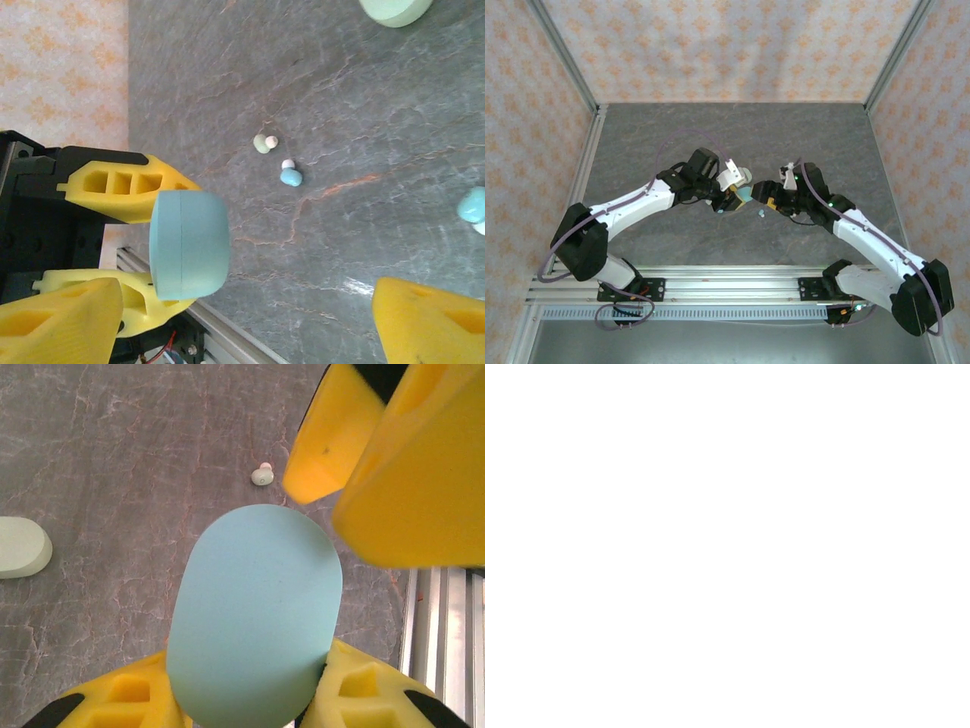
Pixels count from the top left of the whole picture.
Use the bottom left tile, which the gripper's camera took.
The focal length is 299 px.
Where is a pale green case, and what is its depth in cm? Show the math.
Location: (19, 546)
Edge pixels: (26, 518), (26, 576)
Span in the image = 576 - 518 = 58 px
True span: about 4.1 cm
Distance = focal length * true span / span in the image = 299 * 4.1 / 58 = 21.1 cm
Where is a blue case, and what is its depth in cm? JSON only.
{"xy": [254, 614], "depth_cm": 6.9}
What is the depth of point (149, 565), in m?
0.239
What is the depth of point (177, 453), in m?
0.283
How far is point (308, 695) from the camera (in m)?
0.072
